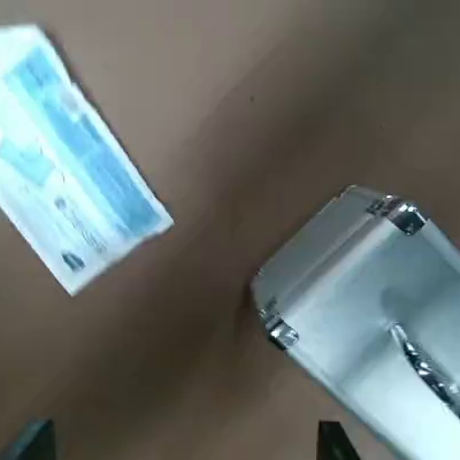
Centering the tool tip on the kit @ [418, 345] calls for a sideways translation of 0.176 meters to the right.
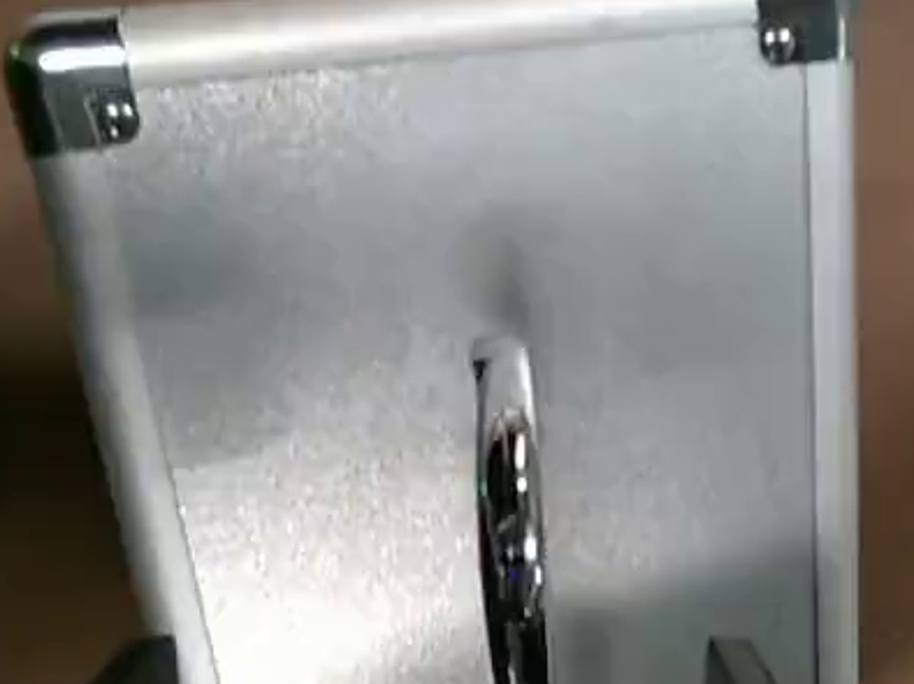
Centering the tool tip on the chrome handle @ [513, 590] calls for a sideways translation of 0.011 meters to the right.
